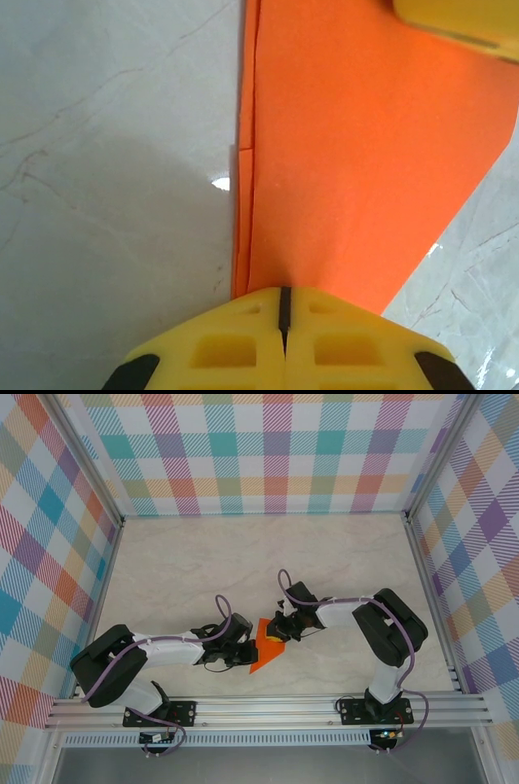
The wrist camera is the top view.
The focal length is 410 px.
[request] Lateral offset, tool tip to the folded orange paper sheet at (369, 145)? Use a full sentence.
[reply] Lining my fingers up with the folded orange paper sheet at (369, 145) takes a sideways move of 2.0 centimetres right.
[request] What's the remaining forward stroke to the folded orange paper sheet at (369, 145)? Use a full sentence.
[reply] The approach depth from the fingertips to the folded orange paper sheet at (369, 145) is about 1.8 centimetres.
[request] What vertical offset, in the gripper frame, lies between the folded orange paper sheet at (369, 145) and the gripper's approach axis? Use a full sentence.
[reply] In the wrist camera image, the vertical offset of the folded orange paper sheet at (369, 145) from the gripper's pointing line is 3.3 centimetres up.
